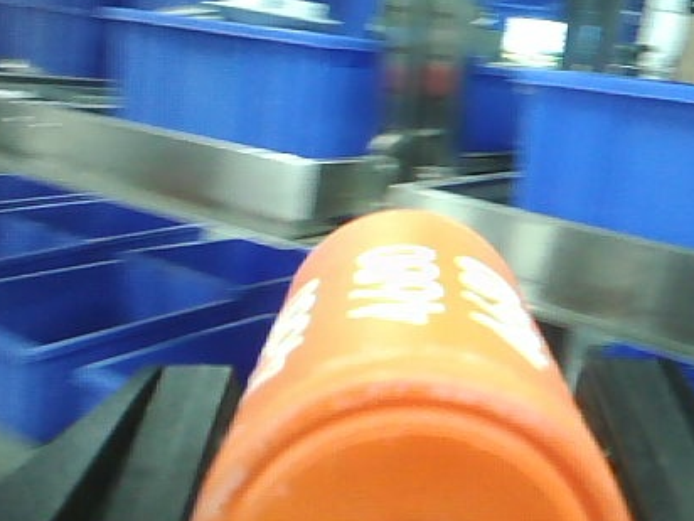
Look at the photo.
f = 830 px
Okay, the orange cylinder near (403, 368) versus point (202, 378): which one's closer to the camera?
orange cylinder near (403, 368)
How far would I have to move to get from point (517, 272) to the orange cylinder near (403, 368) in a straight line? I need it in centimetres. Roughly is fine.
80
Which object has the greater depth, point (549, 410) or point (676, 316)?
point (676, 316)
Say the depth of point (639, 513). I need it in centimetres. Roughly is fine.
9
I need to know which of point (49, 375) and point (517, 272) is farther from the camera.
point (49, 375)
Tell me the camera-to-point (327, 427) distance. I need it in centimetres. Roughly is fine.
8
